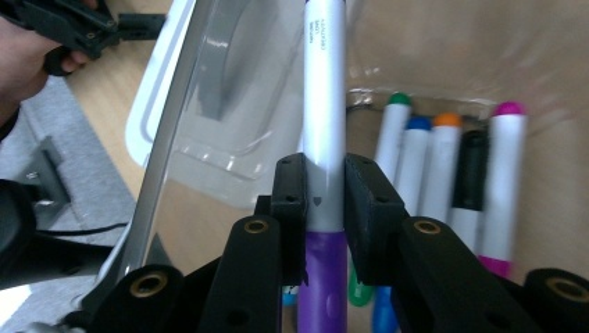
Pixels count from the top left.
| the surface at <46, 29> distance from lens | 24.5 centimeters |
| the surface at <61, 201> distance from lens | 117.1 centimeters |
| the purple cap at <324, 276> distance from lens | 9.5 centimeters |
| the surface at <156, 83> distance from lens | 27.7 centimeters |
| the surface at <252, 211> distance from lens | 23.2 centimeters |
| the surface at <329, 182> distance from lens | 10.0 centimeters |
